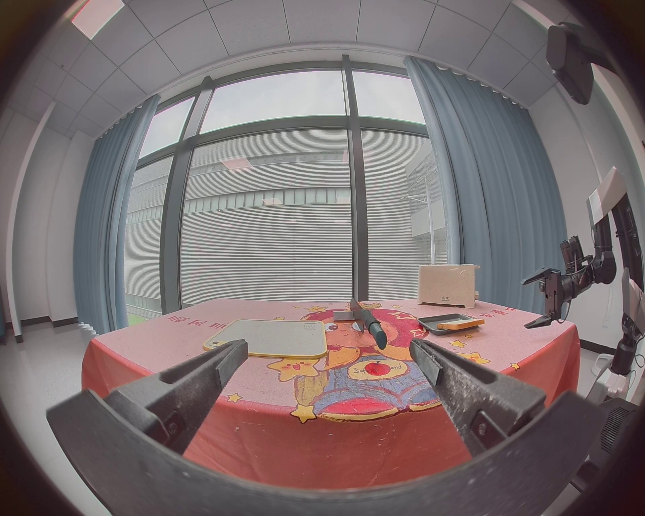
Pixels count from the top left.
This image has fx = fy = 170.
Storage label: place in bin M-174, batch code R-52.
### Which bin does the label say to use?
Bin M-174

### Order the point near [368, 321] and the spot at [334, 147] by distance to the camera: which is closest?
point near [368, 321]

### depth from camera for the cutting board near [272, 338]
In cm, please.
36.2

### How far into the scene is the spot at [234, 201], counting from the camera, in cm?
113.1

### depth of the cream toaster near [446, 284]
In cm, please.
55.8

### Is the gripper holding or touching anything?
No, its jaws are open and nothing is held between them.

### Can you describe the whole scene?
A table covered in a pink and red cartoon cloth stands in a room with tall windows and blue-grey curtains. On it are a pale board, a dark-handled utensil, a dark tray with an orange-yellow item, and a cream toaster-like box. A black robotic arm is visible on the right.

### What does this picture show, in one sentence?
A wide-angle view from a gripper shows a table with a cartoon-printed cloth and a few kitchen-type items, in front of large windows with curtains.

